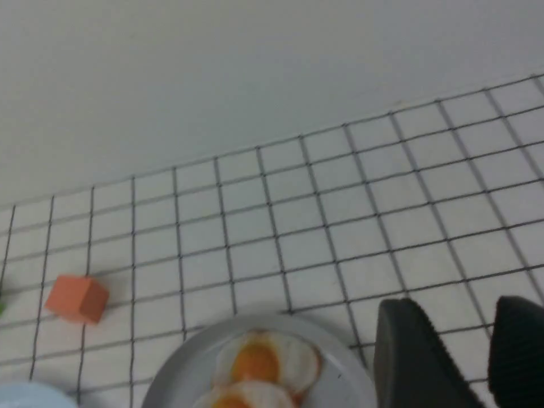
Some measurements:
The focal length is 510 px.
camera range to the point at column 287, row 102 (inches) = 21
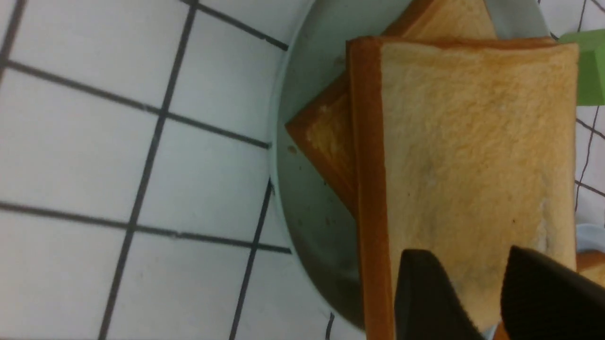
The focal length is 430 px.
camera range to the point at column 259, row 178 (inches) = 7
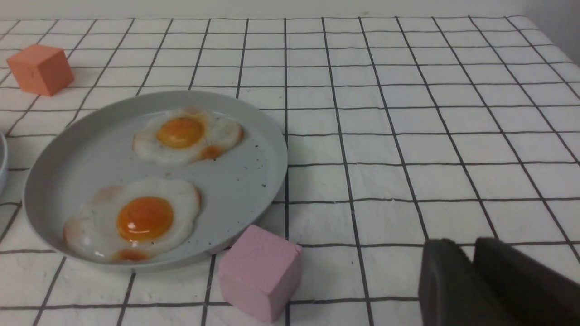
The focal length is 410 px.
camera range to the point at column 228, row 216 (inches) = 12
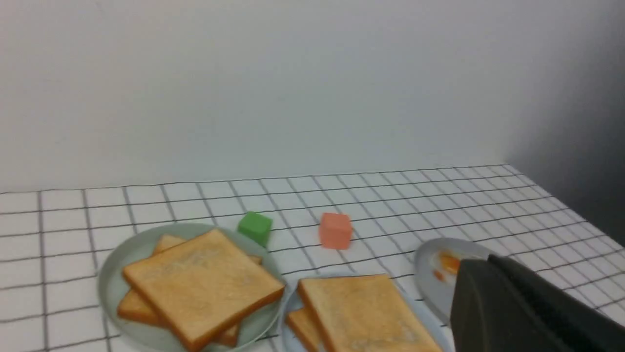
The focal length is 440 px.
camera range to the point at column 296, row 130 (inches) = 27
